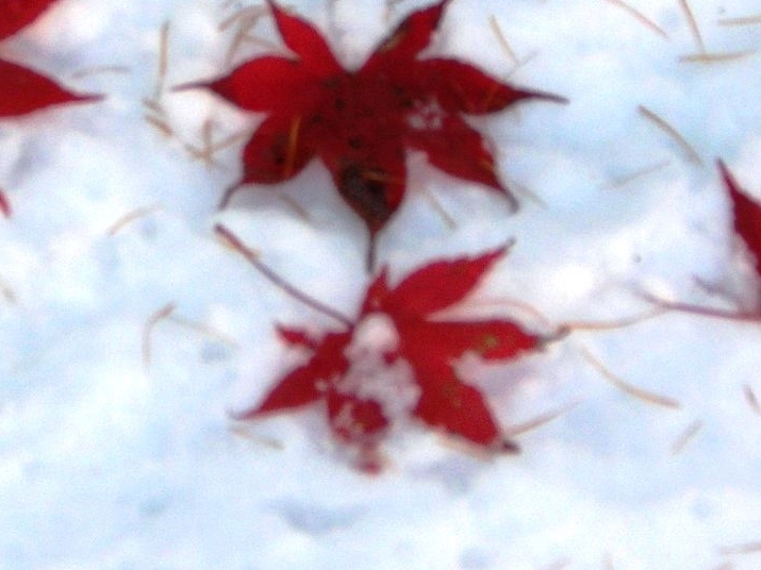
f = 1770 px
Could you tell me how long the red maple leaf @ [366, 115] is in the real world (cm)? Reply in plain English.
Answer:
It comes to about 6.7 centimetres.
What distance is the red maple leaf @ [366, 115] from the camera at (cm)? Reply in plain English.
Answer:
I'd estimate 31.0 centimetres.
